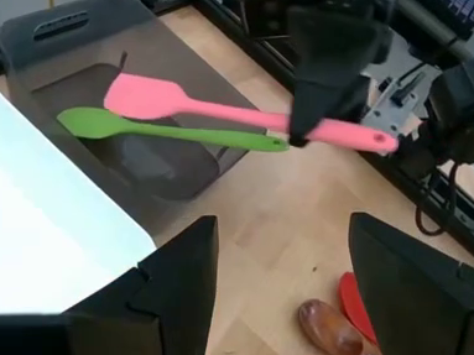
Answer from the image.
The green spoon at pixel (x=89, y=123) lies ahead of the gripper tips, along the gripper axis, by 23.2 cm.
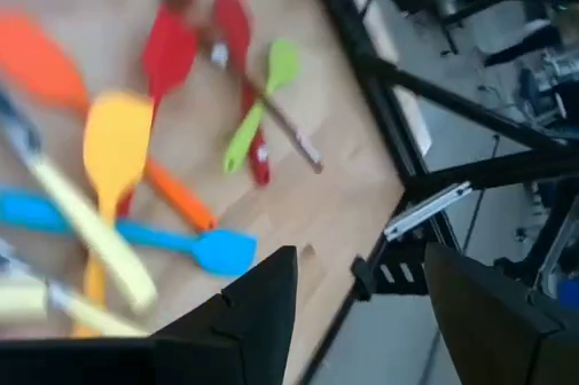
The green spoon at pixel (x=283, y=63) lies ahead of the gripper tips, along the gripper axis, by 34.0 cm.
